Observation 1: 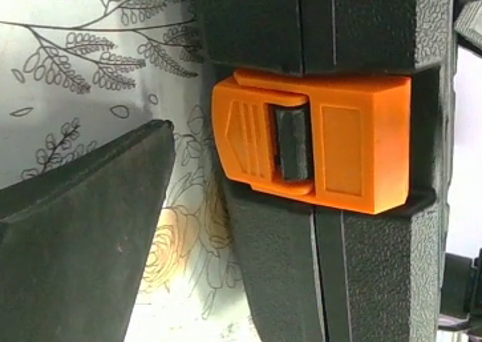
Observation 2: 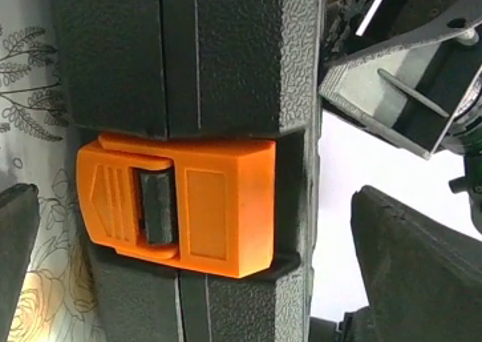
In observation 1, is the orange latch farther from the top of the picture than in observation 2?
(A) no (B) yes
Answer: (A)
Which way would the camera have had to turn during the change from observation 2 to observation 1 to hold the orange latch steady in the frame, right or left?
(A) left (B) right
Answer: (B)
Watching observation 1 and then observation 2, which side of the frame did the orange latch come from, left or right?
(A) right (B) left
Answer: (A)
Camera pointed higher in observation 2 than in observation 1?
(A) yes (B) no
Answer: (A)
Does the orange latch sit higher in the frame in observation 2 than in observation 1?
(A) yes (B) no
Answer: (B)
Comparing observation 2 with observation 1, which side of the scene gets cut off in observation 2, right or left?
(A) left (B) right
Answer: (A)
